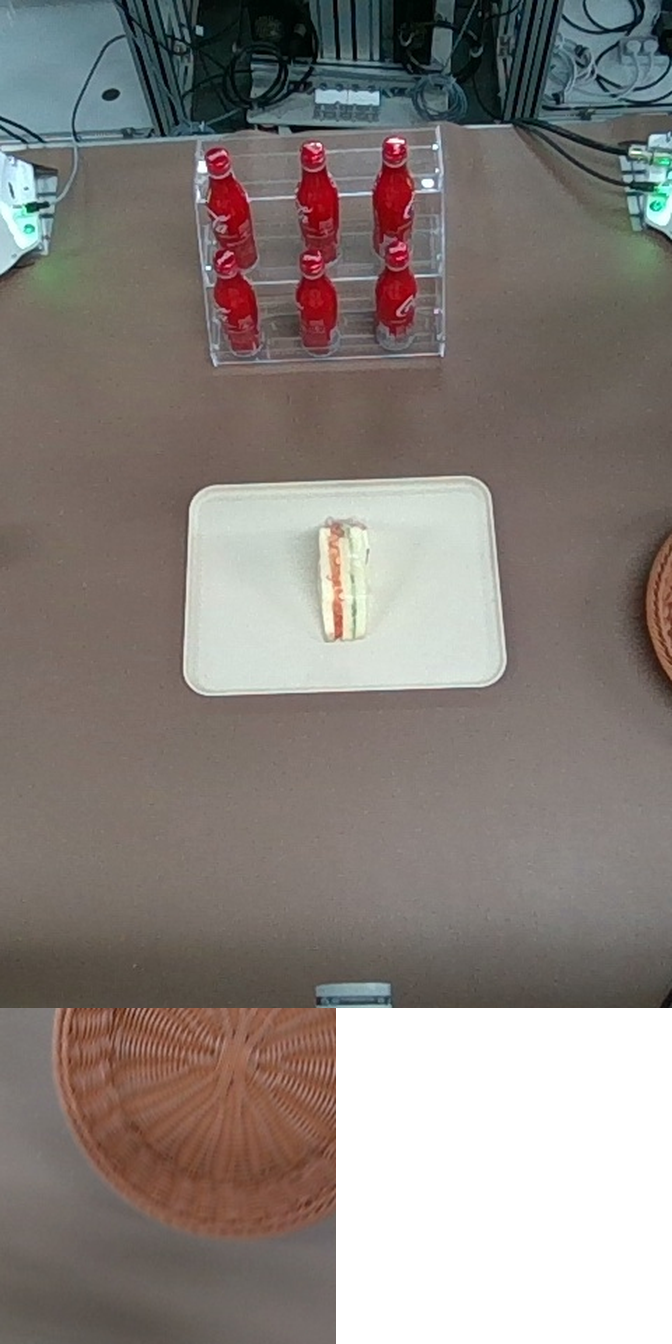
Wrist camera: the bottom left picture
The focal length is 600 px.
**For this photo, is the point at (245, 1223) or the point at (57, 1329) closer to the camera?**
point at (245, 1223)

**In three-dimensional space, how far apart are the basket at (239, 1048) and the point at (57, 1329), in mm?**
344

**How far off is the point at (33, 1212) from whoever took this picture, in mm?**
604

**Estimate how far from the lens the point at (286, 1223) is. [mm]**
510

**Range to the point at (267, 1270), in mm?**
578

